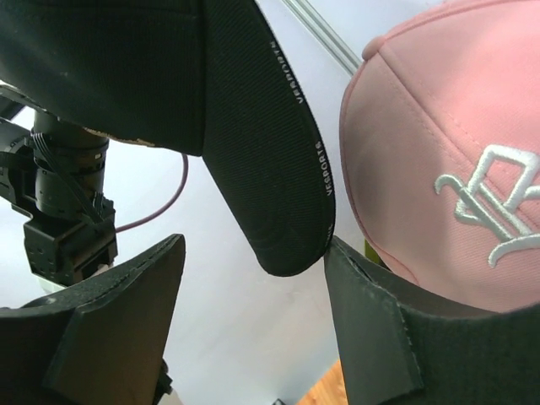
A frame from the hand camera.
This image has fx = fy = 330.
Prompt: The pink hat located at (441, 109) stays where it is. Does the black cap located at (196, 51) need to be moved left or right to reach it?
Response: right

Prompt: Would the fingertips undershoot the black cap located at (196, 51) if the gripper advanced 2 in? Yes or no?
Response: No.

